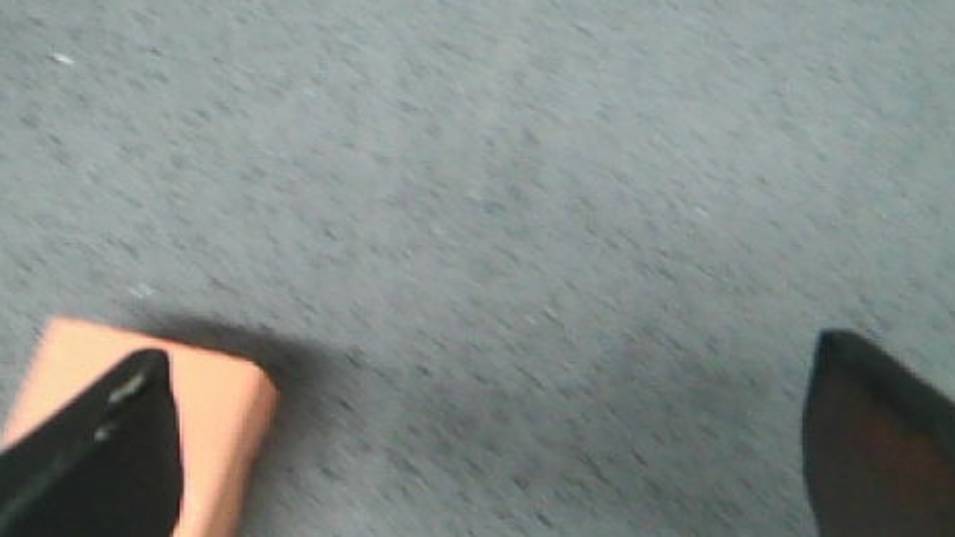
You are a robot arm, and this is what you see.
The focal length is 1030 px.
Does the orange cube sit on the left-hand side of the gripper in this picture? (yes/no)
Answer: yes
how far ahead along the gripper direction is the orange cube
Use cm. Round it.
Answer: ~14 cm
